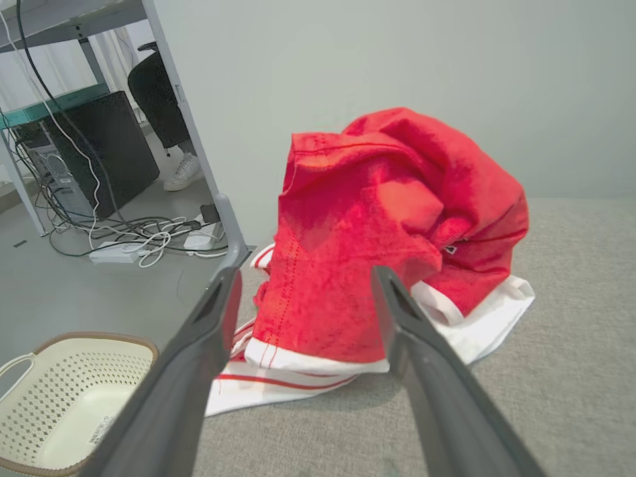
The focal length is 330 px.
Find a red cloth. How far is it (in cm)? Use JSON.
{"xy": [397, 194], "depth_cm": 15.8}
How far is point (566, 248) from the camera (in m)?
0.265
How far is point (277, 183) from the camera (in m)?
0.749
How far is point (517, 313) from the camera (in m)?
0.214
